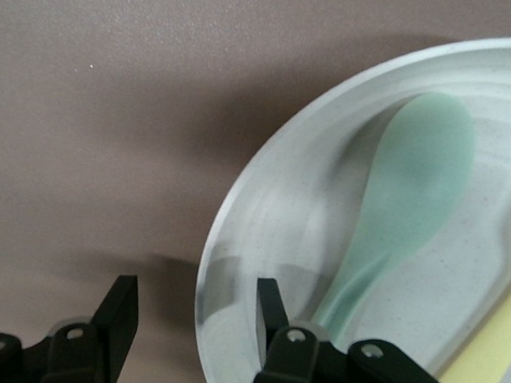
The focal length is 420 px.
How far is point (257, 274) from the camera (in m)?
0.168
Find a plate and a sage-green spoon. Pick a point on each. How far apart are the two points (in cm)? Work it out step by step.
Plate: at (285, 222), depth ≈ 16.4 cm
Sage-green spoon: at (424, 155), depth ≈ 15.0 cm
Offset in the image plane ≈ 5.5 cm
Depth offset = 16.4 - 15.0 = 1.4 cm
Total distance = sqrt(offset in the image plane^2 + depth offset^2) = sqrt(5.5^2 + 1.4^2) = 5.7 cm
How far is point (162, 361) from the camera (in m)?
0.191
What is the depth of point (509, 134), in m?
0.159
